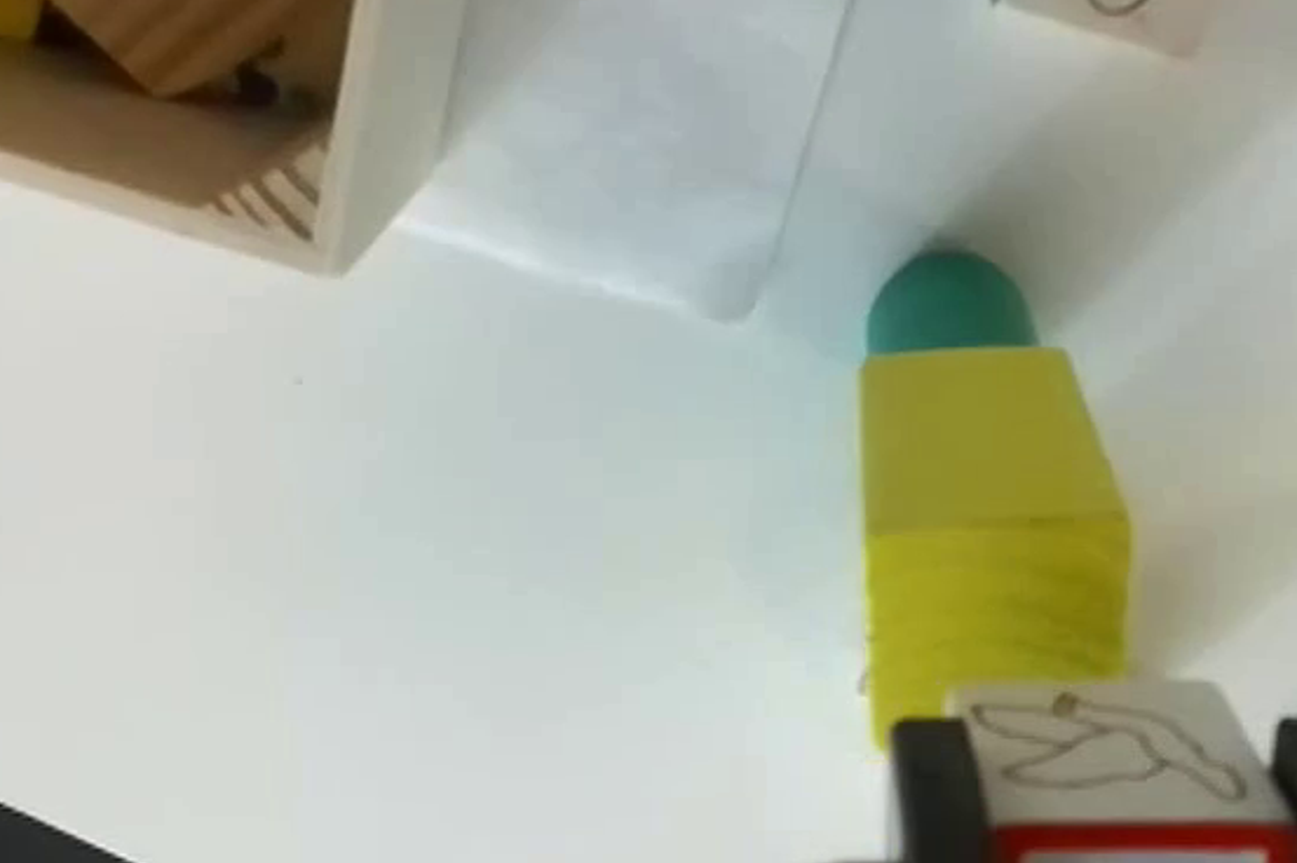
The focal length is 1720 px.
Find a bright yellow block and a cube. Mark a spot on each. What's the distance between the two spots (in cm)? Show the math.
Bright yellow block: pixel (993, 498), depth ≈ 19.2 cm
Cube: pixel (1138, 821), depth ≈ 15.0 cm
Gap across the image ≈ 3.3 cm
Depth gap = 19.2 - 15.0 = 4.2 cm
Distance = √(gap across the image² + depth gap²) = √(3.3² + 4.2²) = 5.3 cm
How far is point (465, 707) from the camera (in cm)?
33.9
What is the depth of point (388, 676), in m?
0.34
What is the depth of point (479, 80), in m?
0.28
